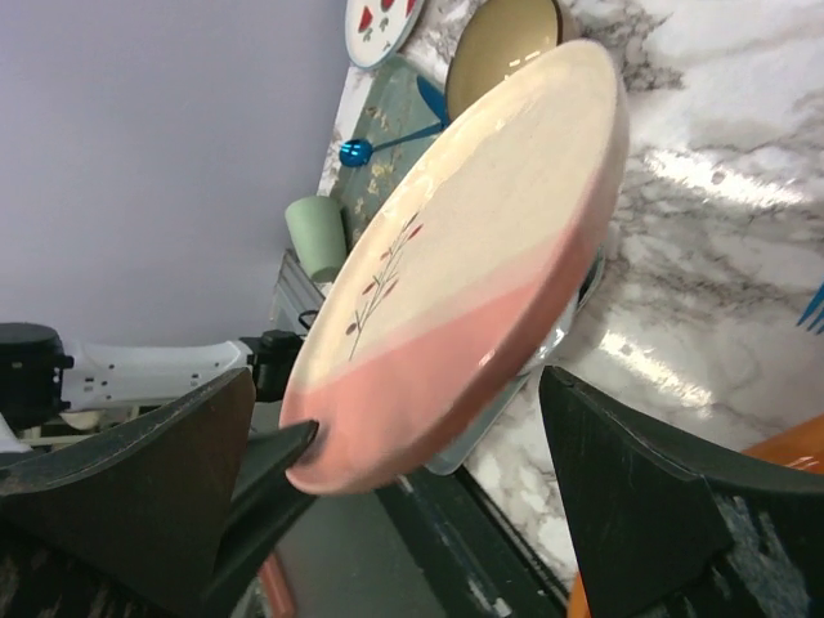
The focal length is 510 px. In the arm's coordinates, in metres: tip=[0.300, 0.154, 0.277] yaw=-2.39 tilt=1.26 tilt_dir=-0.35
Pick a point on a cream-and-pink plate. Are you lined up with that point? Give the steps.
Cream-and-pink plate: at (388, 359)
Where the gripper would land if lowered straight down: (760, 377)
Offset right in the picture ≈ -0.043 m
Offset up in the picture ≈ 0.008 m
Picture right, in the arm's axes = (cos(yaw), sin(yaw)) = (cos(-2.39), sin(-2.39)) = (-0.731, -0.683)
Picture up, in the arm's axes = (-sin(yaw), cos(yaw)) = (0.683, -0.731)
Move = offset right · picture right + offset up · picture up = -0.043 · (-0.731, -0.683) + 0.008 · (0.683, -0.731) = (0.037, 0.024) m
Target = tip + move = (0.300, 0.154) + (0.037, 0.024) = (0.337, 0.178) m
Distance to move = √(0.037² + 0.024²) = 0.044 m
Lined up (within 0.02 m)? 0.044 ≥ 0.02, so no
